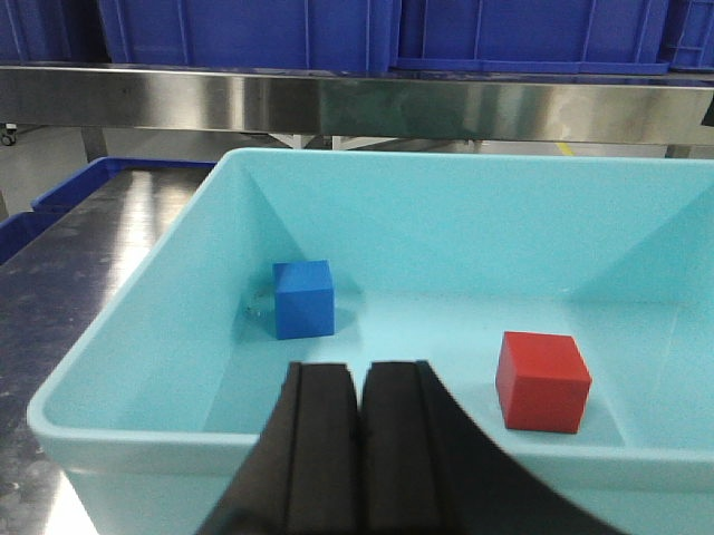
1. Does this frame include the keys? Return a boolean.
False
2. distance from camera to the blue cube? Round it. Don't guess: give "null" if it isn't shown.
32cm
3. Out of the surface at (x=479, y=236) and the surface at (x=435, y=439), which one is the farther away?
The surface at (x=479, y=236)
